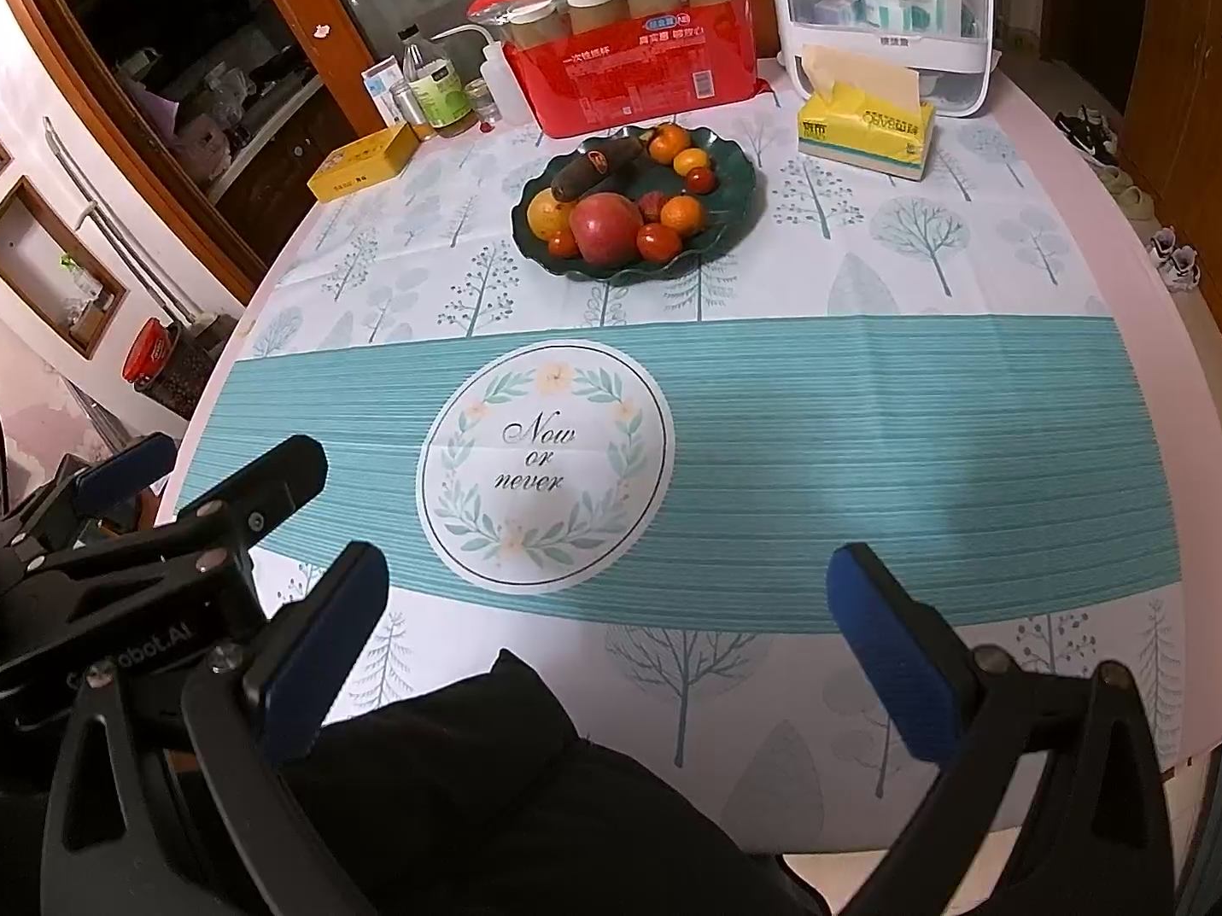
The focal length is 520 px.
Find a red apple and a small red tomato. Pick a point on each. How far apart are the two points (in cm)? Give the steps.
Red apple: pixel (603, 220), depth ≈ 40.4 cm
Small red tomato: pixel (659, 243), depth ≈ 40.0 cm
Offset in the image plane ≈ 4.9 cm
Depth offset = 40.4 - 40.0 = 0.4 cm
Distance = √(offset in the image plane² + depth offset²) = √(4.9² + 0.4²) = 4.9 cm
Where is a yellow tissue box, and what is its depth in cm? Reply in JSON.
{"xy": [375, 159], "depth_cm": 67.9}
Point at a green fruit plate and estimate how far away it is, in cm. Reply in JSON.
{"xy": [726, 205], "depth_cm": 44.8}
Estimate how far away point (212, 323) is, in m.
1.319
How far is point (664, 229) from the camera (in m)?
0.401
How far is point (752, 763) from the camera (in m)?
0.229
